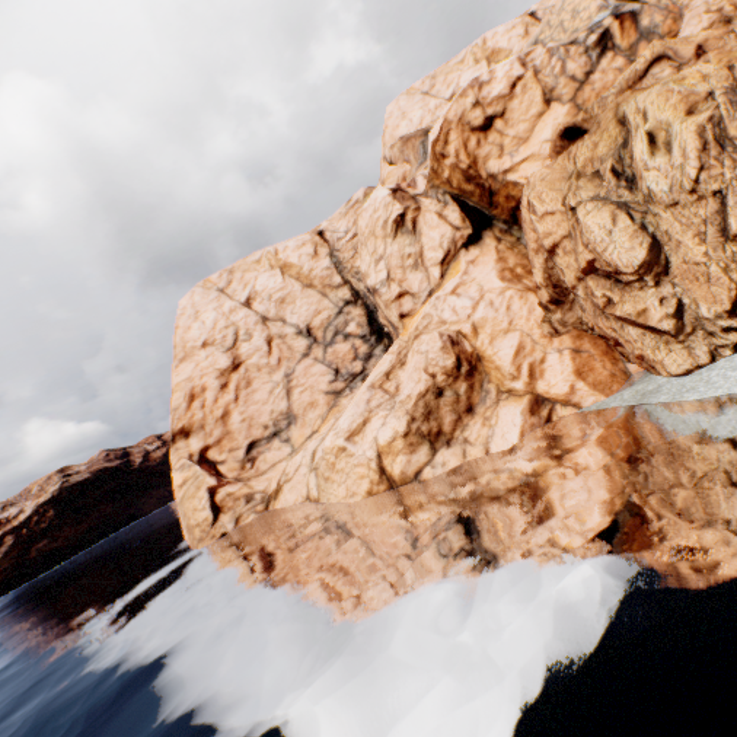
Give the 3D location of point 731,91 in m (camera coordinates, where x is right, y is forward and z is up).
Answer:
(17.77, 22.27, 13.52)

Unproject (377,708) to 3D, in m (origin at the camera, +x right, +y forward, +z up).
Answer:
(0.28, 12.81, -9.72)

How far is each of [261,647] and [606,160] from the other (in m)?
30.4

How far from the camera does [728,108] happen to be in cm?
2121

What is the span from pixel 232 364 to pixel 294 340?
27.1 ft

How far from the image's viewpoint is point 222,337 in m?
60.1

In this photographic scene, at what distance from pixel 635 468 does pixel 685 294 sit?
993cm

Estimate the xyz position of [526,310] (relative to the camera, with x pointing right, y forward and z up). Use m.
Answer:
(11.44, 33.08, 4.10)

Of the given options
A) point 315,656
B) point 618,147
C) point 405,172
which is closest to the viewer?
point 315,656

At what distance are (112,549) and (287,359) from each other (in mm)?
42332

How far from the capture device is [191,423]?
2176 inches

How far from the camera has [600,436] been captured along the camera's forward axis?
22645mm

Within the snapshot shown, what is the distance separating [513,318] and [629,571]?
73.7 ft

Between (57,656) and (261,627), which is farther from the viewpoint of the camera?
(57,656)

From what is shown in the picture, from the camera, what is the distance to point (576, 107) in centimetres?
3644

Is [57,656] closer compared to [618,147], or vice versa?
[618,147]

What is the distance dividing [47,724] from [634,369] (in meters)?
38.1

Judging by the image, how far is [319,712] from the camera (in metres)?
13.9

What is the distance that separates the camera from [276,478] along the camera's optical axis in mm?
46392

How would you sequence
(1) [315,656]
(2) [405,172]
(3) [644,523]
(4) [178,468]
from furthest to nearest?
(2) [405,172] → (4) [178,468] → (1) [315,656] → (3) [644,523]

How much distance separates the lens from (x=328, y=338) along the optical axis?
56.8m

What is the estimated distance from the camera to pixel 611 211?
23120 mm
